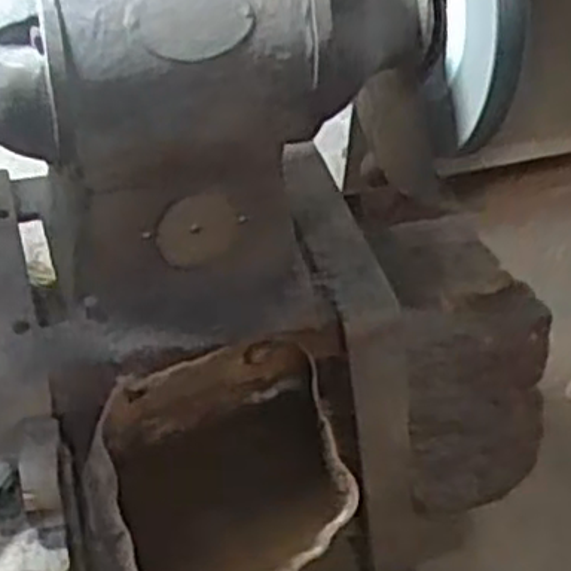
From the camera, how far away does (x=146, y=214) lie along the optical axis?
2.325 feet

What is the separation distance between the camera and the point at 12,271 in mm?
782

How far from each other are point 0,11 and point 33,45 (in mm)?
28

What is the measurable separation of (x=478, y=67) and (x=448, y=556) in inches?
35.66

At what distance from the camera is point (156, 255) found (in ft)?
2.399

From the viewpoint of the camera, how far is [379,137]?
0.838 m

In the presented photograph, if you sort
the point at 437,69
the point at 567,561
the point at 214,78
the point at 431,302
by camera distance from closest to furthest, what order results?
the point at 214,78
the point at 437,69
the point at 431,302
the point at 567,561

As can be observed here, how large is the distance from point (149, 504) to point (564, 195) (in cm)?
156.5

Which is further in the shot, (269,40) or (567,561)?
(567,561)

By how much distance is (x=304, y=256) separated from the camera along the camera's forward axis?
2.685ft

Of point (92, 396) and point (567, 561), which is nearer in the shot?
point (92, 396)

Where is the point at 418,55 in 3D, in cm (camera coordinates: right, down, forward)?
(9.6, -16.7, 71.3)

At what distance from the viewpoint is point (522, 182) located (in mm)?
2133

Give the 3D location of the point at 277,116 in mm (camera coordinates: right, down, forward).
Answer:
(-6, -115, 665)

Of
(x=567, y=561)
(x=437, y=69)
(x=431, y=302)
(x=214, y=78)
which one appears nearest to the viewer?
(x=214, y=78)

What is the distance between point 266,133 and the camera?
68.3cm

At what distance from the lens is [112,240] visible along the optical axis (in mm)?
709

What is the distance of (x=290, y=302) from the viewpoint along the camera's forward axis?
30.63 inches

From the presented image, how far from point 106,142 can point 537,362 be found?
54.4 cm

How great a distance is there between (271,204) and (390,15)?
168 millimetres

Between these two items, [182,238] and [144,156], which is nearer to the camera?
[144,156]

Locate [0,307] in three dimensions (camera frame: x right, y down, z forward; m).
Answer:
(-0.223, 0.017, 0.752)

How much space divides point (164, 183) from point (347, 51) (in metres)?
0.159
